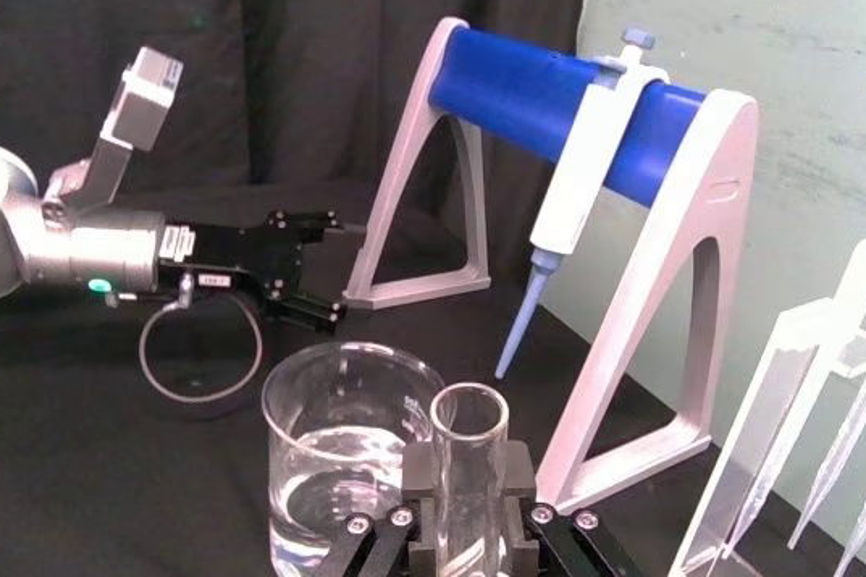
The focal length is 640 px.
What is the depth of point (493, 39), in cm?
49.9
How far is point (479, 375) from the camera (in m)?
0.56
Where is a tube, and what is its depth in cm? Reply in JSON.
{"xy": [467, 411], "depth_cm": 14.2}
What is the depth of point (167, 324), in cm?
56.3
